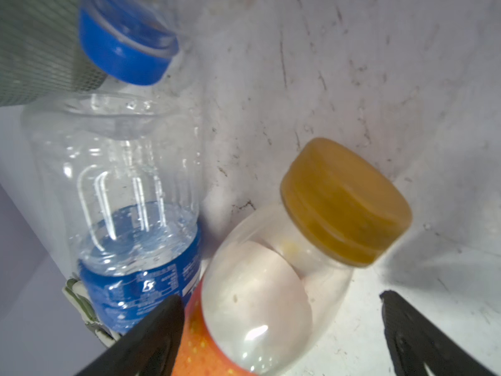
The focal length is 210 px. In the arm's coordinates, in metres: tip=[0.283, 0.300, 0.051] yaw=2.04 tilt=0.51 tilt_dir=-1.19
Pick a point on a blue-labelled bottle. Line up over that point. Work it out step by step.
Blue-labelled bottle: pixel (126, 249)
Spot straight below the gripper: (277, 302)
Error right in the image ≈ -0.076 m
Error up in the image ≈ 0.012 m
Image right, in the arm's axes = (cos(yaw), sin(yaw)) = (cos(2.04), sin(2.04)) = (-0.452, 0.892)
Image up, in the arm's axes = (-sin(yaw), cos(yaw)) = (-0.892, -0.452)
Move = error right · image right + error up · image up = -0.076 · (-0.452, 0.892) + 0.012 · (-0.892, -0.452) = (0.024, -0.073) m
Goal = tip + move = (0.283, 0.300) + (0.024, -0.073) = (0.307, 0.227) m
Length of the move = √(0.024² + (-0.073)²) = 0.077 m
Lined up before moving (within 0.02 m)? 0.077 ≥ 0.02, so no
